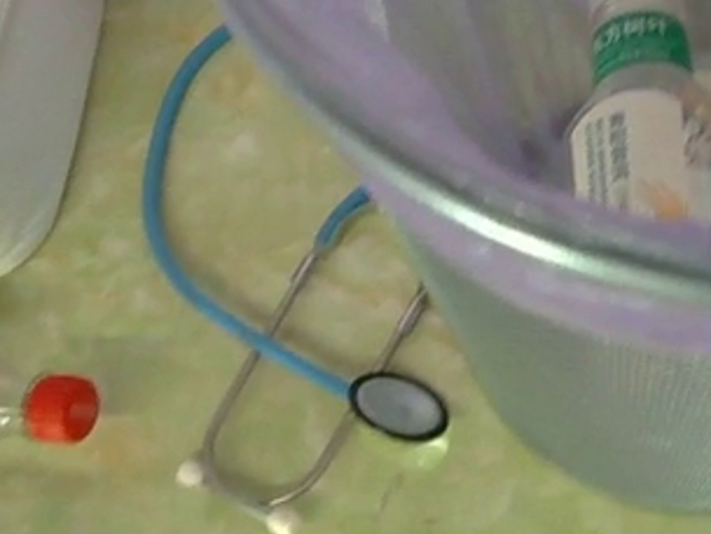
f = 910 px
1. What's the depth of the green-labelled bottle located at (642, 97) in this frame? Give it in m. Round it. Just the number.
0.32
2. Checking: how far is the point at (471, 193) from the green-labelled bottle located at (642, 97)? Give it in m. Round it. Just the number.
0.21
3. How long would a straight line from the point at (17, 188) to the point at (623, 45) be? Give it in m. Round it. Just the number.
0.31
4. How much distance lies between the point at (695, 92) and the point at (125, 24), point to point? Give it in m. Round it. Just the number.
0.37
